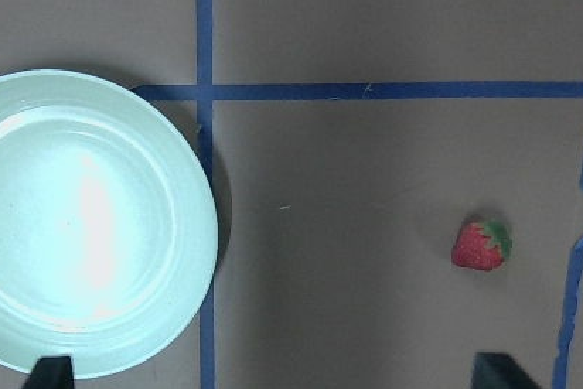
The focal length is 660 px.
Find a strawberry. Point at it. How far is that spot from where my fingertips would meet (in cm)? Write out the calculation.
Where the fingertips would meet: at (271, 372), depth: about 15.9 cm
Strawberry: at (484, 241), depth: about 39.3 cm
Ahead = object depth - fingertip depth = 39.3 - 15.9 = 23.4 cm
Right of the fingertips: about 14.3 cm
Down from the fingertips: about -2.1 cm
Total distance = sqrt(ahead^2 + right^2 + down^2) = sqrt(23.4^2 + 14.3^2 + (-2.1)^2) = 27.5 cm
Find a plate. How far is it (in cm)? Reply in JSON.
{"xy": [60, 231], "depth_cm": 42.6}
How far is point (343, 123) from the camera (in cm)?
40.8
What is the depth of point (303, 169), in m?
0.416
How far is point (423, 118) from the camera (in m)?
0.405
